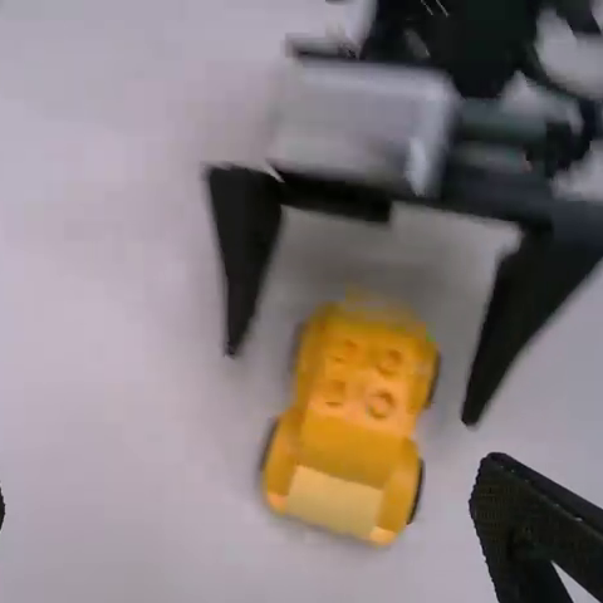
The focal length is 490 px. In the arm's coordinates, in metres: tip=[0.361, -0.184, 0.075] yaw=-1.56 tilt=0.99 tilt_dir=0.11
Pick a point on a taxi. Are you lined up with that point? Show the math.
Taxi: at (351, 429)
Spot straight below the gripper: (282, 536)
Offset right in the picture ≈ 0.028 m
Offset up in the picture ≈ 0.029 m
Picture right, in the arm's axes = (cos(yaw), sin(yaw)) = (cos(-1.56), sin(-1.56)) = (0.011, -1.000)
Picture up, in the arm's axes = (-sin(yaw), cos(yaw)) = (1.000, 0.011)
Move = offset right × picture right + offset up × picture up = 0.028 × (0.011, -1.000) + 0.029 × (1.000, 0.011) = (0.029, -0.028) m
New position = tip + move = (0.361, -0.184) + (0.029, -0.028) = (0.390, -0.212) m
Length of the move = √(0.029² + (-0.028)²) = 0.040 m
Lined up (within 0.02 m)? 0.040 ≥ 0.02, so no
